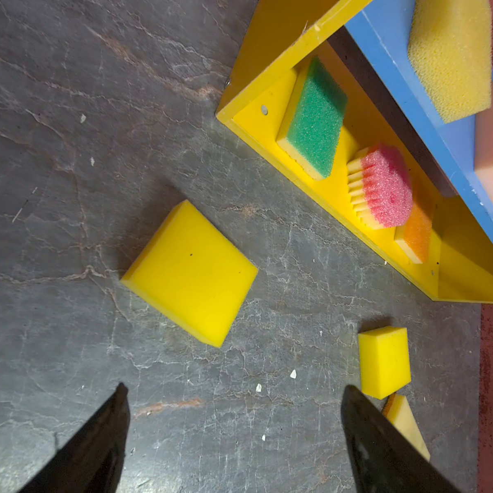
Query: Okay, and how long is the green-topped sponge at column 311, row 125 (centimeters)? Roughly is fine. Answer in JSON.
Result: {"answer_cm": 12}
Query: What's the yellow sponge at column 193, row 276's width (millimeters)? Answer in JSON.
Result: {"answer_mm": 86}
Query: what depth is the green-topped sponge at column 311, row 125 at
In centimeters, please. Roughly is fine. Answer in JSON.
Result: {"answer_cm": 30}
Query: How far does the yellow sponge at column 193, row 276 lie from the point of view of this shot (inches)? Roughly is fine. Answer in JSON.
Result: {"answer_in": 8}
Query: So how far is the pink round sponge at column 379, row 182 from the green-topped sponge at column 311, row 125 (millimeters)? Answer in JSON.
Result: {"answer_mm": 114}
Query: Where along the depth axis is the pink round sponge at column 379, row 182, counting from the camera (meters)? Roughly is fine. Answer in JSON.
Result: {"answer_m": 0.34}
